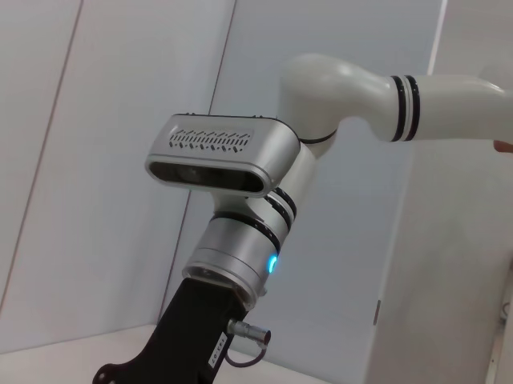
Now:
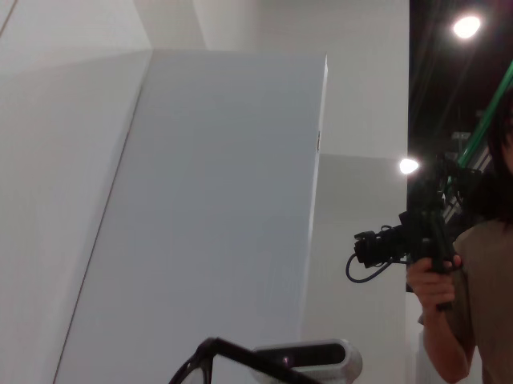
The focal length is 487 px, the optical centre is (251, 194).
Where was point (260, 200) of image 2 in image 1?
[383, 15]
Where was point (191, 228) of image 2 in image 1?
[310, 46]
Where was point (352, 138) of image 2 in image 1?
out of view
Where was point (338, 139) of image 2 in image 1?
out of view
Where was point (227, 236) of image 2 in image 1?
[346, 54]
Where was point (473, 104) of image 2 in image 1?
out of view
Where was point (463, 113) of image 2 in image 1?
out of view
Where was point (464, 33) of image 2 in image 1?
out of view
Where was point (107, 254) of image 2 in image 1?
[233, 72]
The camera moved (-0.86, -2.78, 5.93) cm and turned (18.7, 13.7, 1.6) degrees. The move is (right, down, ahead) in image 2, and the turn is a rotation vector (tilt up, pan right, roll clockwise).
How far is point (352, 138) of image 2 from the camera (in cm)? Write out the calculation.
Same point in image 1: out of view, so can't triangulate
Estimated depth ≈ 191.7 cm
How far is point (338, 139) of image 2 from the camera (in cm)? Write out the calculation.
Same point in image 1: out of view, so can't triangulate
Estimated depth ≈ 192.1 cm
